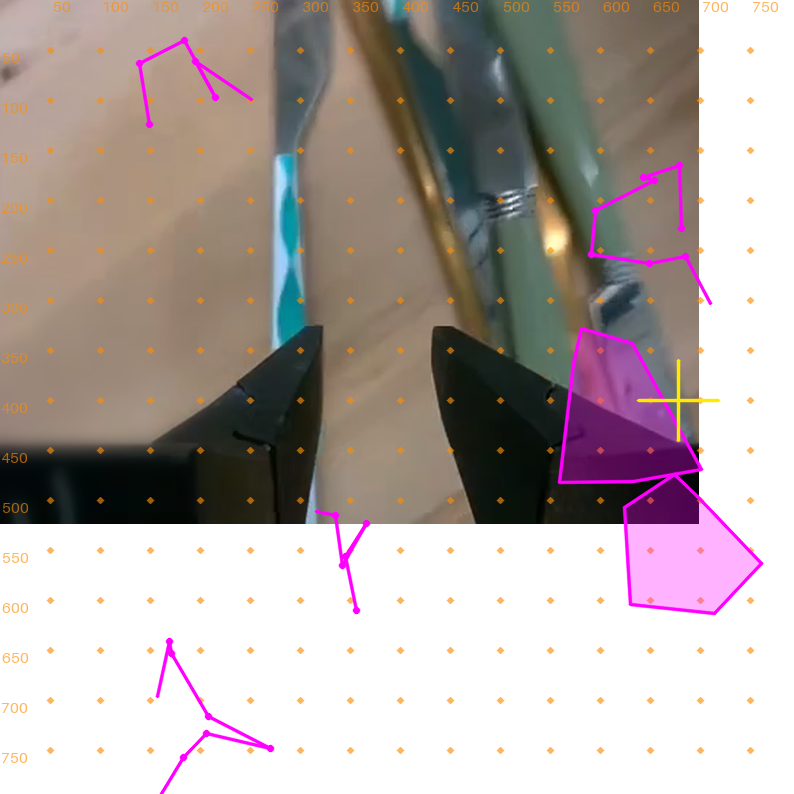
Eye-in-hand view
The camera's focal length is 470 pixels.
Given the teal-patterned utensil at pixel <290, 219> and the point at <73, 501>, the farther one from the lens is the teal-patterned utensil at pixel <290, 219>.
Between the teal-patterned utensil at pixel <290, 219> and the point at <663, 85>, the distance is 13.3 centimetres.
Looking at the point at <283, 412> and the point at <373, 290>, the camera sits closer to the point at <283, 412>.
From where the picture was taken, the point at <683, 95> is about 15.9 centimetres away.
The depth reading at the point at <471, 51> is 15.6 centimetres.
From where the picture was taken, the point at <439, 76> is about 15.5 centimetres away.
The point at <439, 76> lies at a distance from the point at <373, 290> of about 7.3 centimetres.
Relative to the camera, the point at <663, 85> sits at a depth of 15.9 centimetres.
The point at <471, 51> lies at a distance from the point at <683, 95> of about 7.4 centimetres.
